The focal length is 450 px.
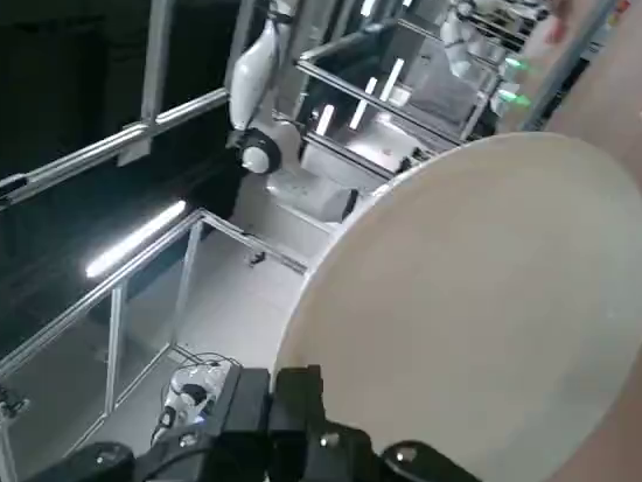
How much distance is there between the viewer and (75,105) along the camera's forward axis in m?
3.427

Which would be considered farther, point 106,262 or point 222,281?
point 222,281

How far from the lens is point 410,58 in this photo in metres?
6.682

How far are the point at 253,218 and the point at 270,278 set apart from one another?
1.348 m

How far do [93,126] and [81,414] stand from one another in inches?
101.73

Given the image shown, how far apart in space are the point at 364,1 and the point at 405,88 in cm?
140.2

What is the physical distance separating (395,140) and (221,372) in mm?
6220

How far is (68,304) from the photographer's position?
4.413 meters

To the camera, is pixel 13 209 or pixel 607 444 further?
pixel 13 209

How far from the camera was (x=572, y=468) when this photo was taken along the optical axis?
20.00 inches

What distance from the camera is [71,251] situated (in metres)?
4.240

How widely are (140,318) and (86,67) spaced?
281.1cm

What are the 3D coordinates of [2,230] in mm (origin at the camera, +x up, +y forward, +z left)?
(82, 3390, 2473)

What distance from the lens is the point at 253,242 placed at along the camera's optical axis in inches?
88.42

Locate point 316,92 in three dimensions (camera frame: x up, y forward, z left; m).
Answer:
(2.159, 6.606, 0.064)

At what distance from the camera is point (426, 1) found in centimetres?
687.6

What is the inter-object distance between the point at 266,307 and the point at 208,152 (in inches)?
91.94

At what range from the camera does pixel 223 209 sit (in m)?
6.740

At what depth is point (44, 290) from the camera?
4.067 metres

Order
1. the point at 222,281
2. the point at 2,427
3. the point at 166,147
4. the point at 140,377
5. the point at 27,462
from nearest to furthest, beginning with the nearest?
the point at 2,427 → the point at 140,377 → the point at 27,462 → the point at 166,147 → the point at 222,281

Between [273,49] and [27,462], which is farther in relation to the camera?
[27,462]

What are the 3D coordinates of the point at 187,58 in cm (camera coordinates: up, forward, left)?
(168.2, 413.2, 123.5)

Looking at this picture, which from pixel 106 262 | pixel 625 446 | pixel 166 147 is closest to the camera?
pixel 625 446
